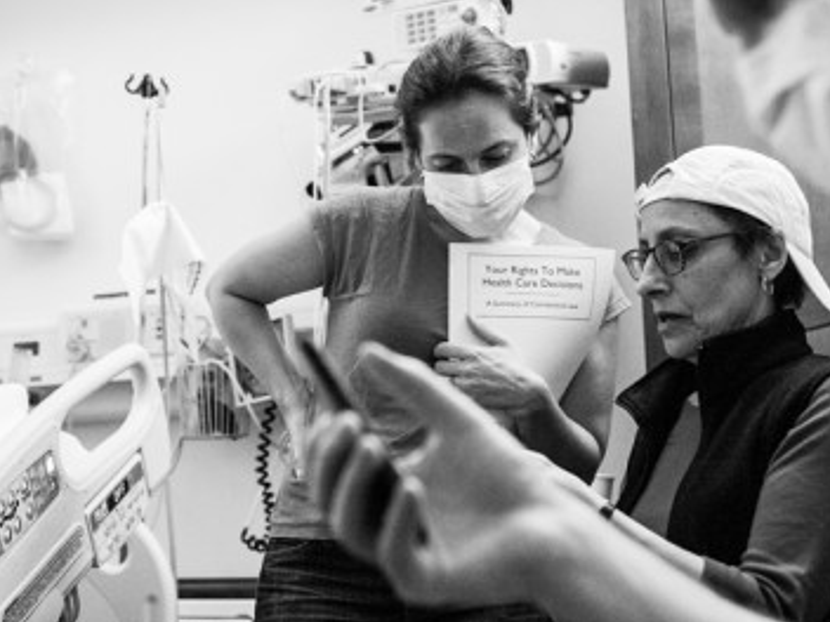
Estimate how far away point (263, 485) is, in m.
2.988
